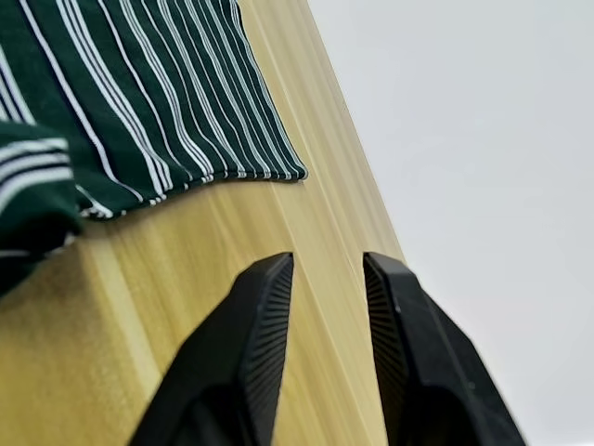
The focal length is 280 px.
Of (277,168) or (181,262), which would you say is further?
(277,168)

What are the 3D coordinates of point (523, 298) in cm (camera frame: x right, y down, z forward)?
(44.8, 12.5, 56.9)

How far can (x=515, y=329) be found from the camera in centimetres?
58.5

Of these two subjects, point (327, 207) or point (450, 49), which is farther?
point (450, 49)

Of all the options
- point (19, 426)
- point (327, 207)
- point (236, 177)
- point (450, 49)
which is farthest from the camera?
point (450, 49)

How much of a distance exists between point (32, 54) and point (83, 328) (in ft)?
0.37

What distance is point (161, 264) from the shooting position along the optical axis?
137 mm

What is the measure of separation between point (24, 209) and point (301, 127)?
34.5cm

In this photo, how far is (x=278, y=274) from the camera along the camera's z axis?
0.08 metres

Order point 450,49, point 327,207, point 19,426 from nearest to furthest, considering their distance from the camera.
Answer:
1. point 19,426
2. point 327,207
3. point 450,49

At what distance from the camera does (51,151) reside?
9.3 cm

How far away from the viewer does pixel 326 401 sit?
23.4 cm

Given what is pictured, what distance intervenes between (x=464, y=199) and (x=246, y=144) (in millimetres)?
491

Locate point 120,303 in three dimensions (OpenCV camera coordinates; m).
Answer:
(-0.076, 0.028, 0.118)

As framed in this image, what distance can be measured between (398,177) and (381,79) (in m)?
0.20

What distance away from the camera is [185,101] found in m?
0.20

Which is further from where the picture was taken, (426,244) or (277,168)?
(426,244)

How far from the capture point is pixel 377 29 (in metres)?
0.56

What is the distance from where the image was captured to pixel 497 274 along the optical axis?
22.75 inches

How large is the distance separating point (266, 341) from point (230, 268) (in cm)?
12.0

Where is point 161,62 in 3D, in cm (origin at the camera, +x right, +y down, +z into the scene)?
(-9.2, -11.4, 18.4)

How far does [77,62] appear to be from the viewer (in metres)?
0.13

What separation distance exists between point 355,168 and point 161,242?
46.2cm
